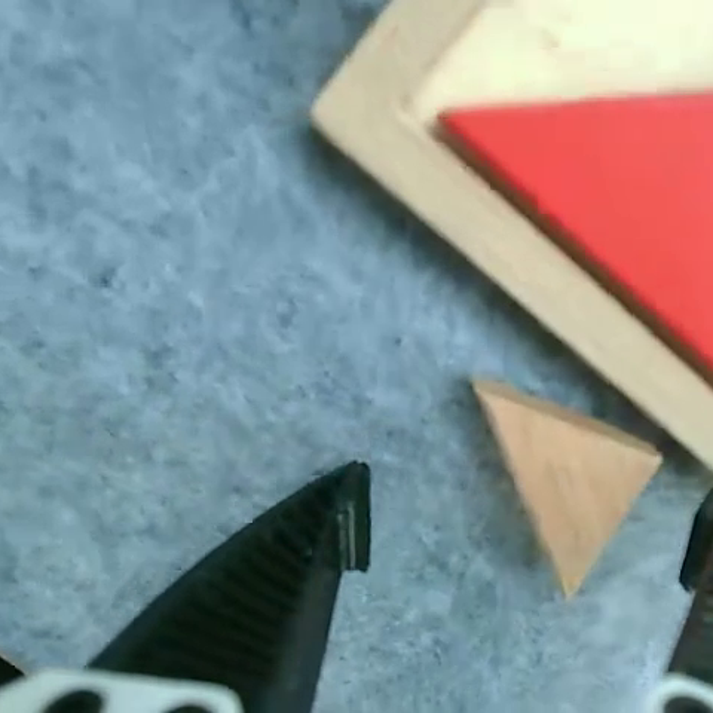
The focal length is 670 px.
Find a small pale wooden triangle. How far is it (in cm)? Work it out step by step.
Pixel: (566, 470)
Endpoints: (515, 489), (637, 438)
Apparent size = sqrt((637 - 515)**2 + (489 - 438)**2) = 132 px
True size ~ 2.2 cm
Depth = focal length * true size / apparent size = 670 * 2.2 / 132 = 11.2 cm
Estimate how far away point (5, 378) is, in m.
0.118
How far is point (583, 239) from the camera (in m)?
0.099
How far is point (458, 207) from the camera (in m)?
0.099
